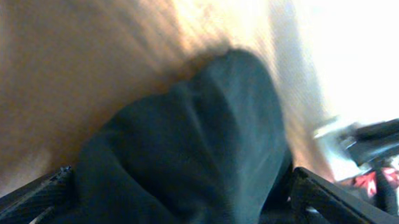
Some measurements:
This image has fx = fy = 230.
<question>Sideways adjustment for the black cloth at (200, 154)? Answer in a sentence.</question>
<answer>I'd say 1 cm right.</answer>
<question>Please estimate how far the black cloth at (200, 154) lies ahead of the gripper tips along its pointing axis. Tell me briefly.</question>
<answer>Approximately 2 cm.</answer>
